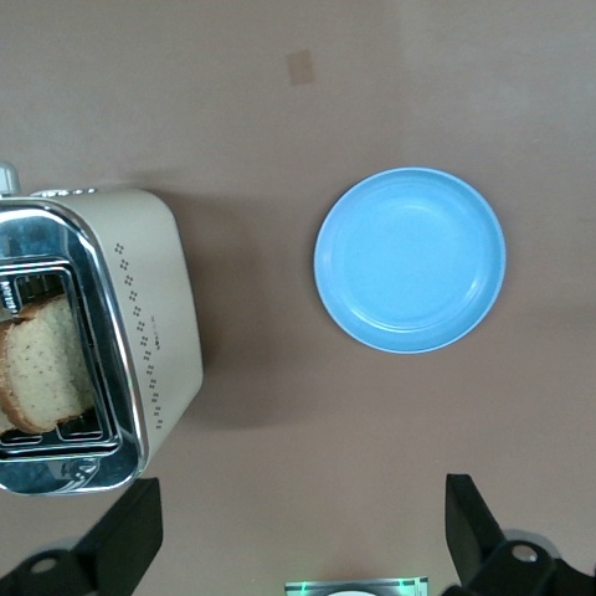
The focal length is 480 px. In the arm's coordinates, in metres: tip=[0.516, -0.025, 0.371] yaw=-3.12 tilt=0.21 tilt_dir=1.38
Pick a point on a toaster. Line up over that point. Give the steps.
Toaster: at (102, 248)
Where the gripper would land: (342, 259)
Offset right in the picture ≈ -0.174 m
Offset up in the picture ≈ 0.046 m
Picture right, in the arm's axes = (cos(yaw), sin(yaw)) = (cos(-3.12), sin(-3.12)) = (-1.000, -0.022)
Picture up, in the arm's axes = (-sin(yaw), cos(yaw)) = (0.022, -1.000)
Move = offset right × picture right + offset up × picture up = -0.174 × (-1.000, -0.022) + 0.046 × (0.022, -1.000) = (0.175, -0.042) m
Goal = tip + move = (0.516, -0.025) + (0.175, -0.042) = (0.691, -0.067) m
Distance to move = √(0.175² + (-0.042)²) = 0.180 m
Lined up before the move (within 0.02 m)? 0.180 ≥ 0.02, so no
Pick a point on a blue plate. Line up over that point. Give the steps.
Blue plate: at (411, 255)
Where the gripper would land: (342, 259)
Offset right in the picture ≈ 0.075 m
Offset up in the picture ≈ 0.003 m
Picture right, in the arm's axes = (cos(yaw), sin(yaw)) = (cos(-3.12), sin(-3.12)) = (-1.000, -0.022)
Picture up, in the arm's axes = (-sin(yaw), cos(yaw)) = (0.022, -1.000)
Move = offset right × picture right + offset up × picture up = 0.075 × (-1.000, -0.022) + 0.003 × (0.022, -1.000) = (-0.075, -0.005) m
Goal = tip + move = (0.516, -0.025) + (-0.075, -0.005) = (0.441, -0.030) m
Distance to move = √((-0.075)² + (-0.005)²) = 0.075 m
Lined up before the move (within 0.02 m)? 0.075 ≥ 0.02, so no
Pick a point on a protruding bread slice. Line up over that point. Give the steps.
Protruding bread slice: at (39, 369)
Where the gripper would land: (342, 259)
Offset right in the picture ≈ -0.226 m
Offset up in the picture ≈ -0.042 m
Picture right, in the arm's axes = (cos(yaw), sin(yaw)) = (cos(-3.12), sin(-3.12)) = (-1.000, -0.022)
Picture up, in the arm's axes = (-sin(yaw), cos(yaw)) = (0.022, -1.000)
Move = offset right × picture right + offset up × picture up = -0.226 × (-1.000, -0.022) + (-0.042) × (0.022, -1.000) = (0.225, 0.047) m
Goal = tip + move = (0.516, -0.025) + (0.225, 0.047) = (0.741, 0.022) m
Distance to move = √(0.225² + 0.047²) = 0.230 m
Lined up before the move (within 0.02 m)? 0.230 ≥ 0.02, so no
